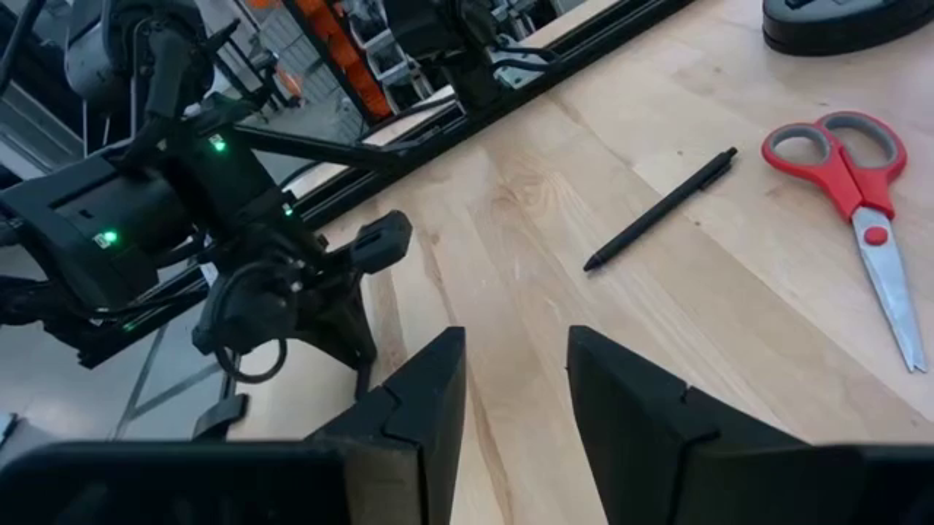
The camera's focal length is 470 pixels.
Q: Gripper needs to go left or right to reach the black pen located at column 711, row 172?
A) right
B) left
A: A) right
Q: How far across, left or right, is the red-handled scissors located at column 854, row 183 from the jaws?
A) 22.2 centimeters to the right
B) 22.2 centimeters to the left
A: A) 22.2 centimeters to the right
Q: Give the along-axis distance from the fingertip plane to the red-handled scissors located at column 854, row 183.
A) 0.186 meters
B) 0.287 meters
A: A) 0.186 meters
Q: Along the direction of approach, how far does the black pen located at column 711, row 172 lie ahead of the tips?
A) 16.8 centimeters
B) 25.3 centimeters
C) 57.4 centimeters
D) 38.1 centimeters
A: B) 25.3 centimeters
